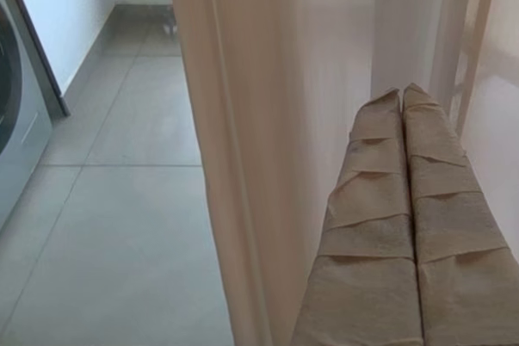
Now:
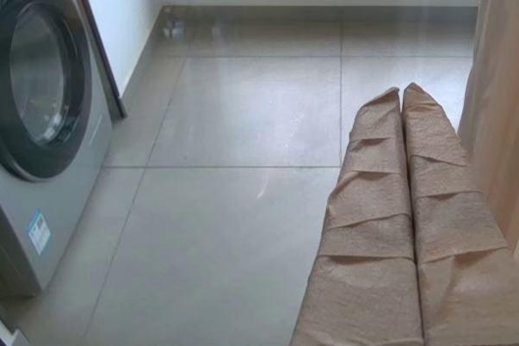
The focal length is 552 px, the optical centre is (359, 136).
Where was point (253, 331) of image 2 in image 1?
[169, 331]
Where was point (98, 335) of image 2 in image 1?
[15, 333]
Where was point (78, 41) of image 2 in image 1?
[5, 40]
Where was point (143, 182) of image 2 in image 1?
[77, 180]
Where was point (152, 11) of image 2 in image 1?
[103, 10]
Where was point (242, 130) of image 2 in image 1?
[182, 129]
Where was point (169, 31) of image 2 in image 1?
[120, 30]
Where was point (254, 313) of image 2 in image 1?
[172, 313]
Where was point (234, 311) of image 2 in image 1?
[153, 310]
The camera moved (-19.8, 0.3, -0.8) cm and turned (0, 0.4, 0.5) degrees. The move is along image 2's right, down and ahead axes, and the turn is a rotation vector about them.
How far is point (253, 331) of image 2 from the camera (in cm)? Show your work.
In image 1: (169, 331)
Lens distortion: small
With the camera's turn undone = (169, 331) rotated by (0, -0.4, -0.5) degrees = (166, 333)
Disparity in x = 166 - 253 = -87 px
Pixels from centre = 166 - 359 = -193 px
Depth = (focal length · move right - pixels from centre · move ahead) / disparity = (552 · (-19.8) - (-193) · (-0.8)) / (-87) = (-10929.6 - 154.4) / (-87) = -11084 / (-87) = 127.4 cm
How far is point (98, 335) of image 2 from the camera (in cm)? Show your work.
In image 1: (15, 333)
Lens distortion: too large to triangulate
Depth ≈ 124.6 cm
